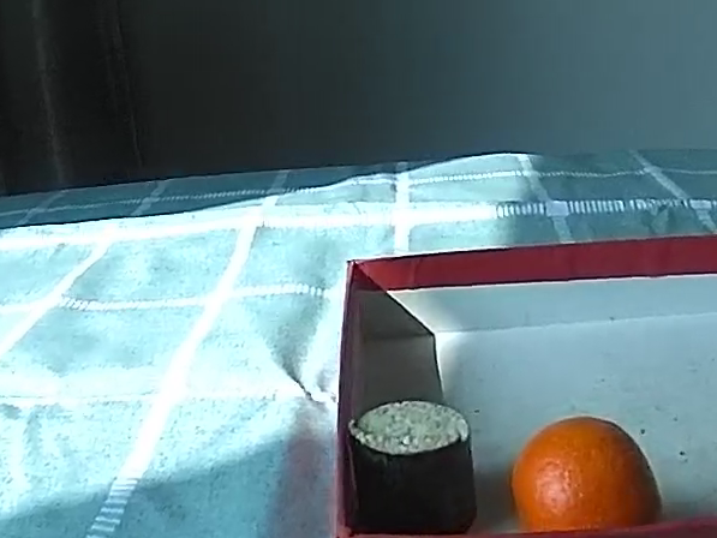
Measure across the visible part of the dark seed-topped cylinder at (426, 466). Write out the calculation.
Physical span ≈ 3.4 cm
Opposite edges: (350, 468), (473, 466)
Span in the image = √((473 − 350)² + (468 − 466)²) = 123 px
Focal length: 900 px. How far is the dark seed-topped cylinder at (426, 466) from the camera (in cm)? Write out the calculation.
Depth = focal length × physical span / span in the image = 900 × 3.4 / 123 = 24.9 cm
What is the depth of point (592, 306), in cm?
36.6
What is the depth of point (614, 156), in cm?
64.1
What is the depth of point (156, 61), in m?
1.320
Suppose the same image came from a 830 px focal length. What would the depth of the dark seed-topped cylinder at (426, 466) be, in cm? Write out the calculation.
Depth = focal length × physical span / span in the image = 830 × 3.4 / 123 = 22.9 cm
